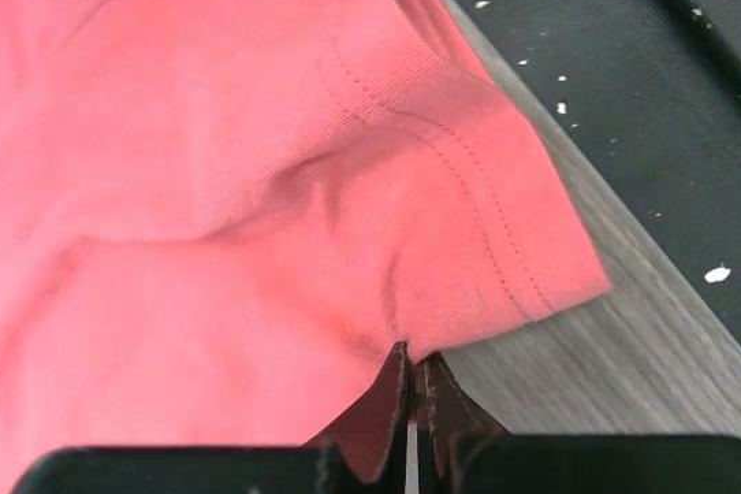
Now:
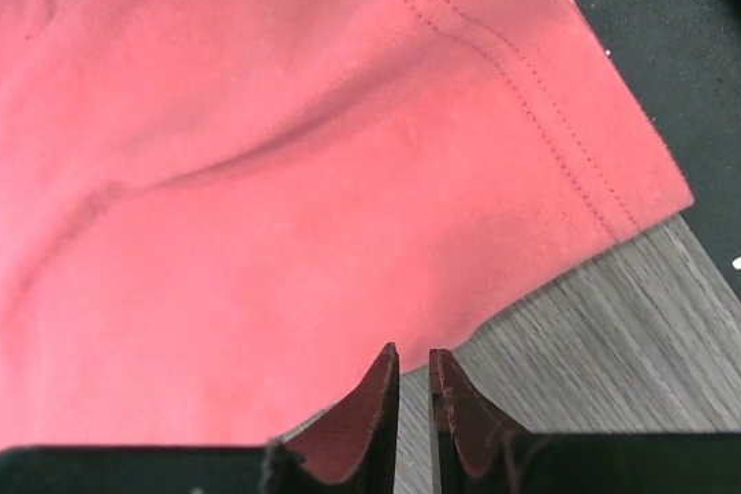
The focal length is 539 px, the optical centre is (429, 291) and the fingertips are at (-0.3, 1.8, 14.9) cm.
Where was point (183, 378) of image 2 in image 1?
[170, 426]
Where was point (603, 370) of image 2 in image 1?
[583, 392]
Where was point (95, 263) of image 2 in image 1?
[76, 317]
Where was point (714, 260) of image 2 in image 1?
[686, 275]
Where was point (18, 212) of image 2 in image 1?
out of view
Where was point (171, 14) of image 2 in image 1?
[127, 84]
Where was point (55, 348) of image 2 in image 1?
[43, 401]
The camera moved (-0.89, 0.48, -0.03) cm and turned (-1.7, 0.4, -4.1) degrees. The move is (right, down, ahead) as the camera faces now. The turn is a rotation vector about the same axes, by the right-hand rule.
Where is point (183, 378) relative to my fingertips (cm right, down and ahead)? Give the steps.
Same point in image 1: (170, 426)
Lens distortion: small
Without the rotation = (170, 426) rotated by (1.7, -0.4, 4.1) degrees = (159, 391)
Parallax in x = 159 − 183 = -24 px
Pixels from centre = 159 − 429 = -270 px
Depth = (focal length × move right − pixels from centre × move ahead) ÷ parallax = (539 × (-0.89) − (-270) × (-0.03)) ÷ (-24) = (-479.71 − 8.1) ÷ (-24) = -487.81 ÷ (-24) = 20.3 cm
Right of the camera = (x − centre x) × depth ÷ focal length = (183 − 429) × 20.3 ÷ 539 = -9.3 cm
Down from the camera = (y − centre y) × depth ÷ focal length = (378 − 291) × 20.3 ÷ 539 = 3.3 cm
Offset = (right, down, depth) − fingertips = (-9.3, 3.3, 20.3) − (-0.3, 1.8, 14.9) = (-9.0, 1.5, 5.4) cm
Between the fingers? no
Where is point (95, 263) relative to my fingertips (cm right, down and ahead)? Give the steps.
Same point in image 1: (76, 317)
Lens distortion: small
Without the rotation = (76, 317) rotated by (1.7, -0.4, 4.1) degrees = (70, 276)
Parallax in x = 70 − 95 = -25 px
Pixels from centre = 70 − 429 = -359 px
Depth = (focal length × move right − pixels from centre × move ahead) ÷ parallax = (539 × (-0.89) − (-359) × (-0.03)) ÷ (-25) = (-479.71 − 10.77) ÷ (-25) = -490.48 ÷ (-25) = 19.6 cm
Right of the camera ≈ -12.3 cm
Down from the camera ≈ -1.0 cm
Offset = (right, down, depth) − fingertips = (-12.3, -1.0, 19.6) − (-0.3, 1.8, 14.9) = (-12.0, -2.8, 4.7) cm
Between the fingers? no
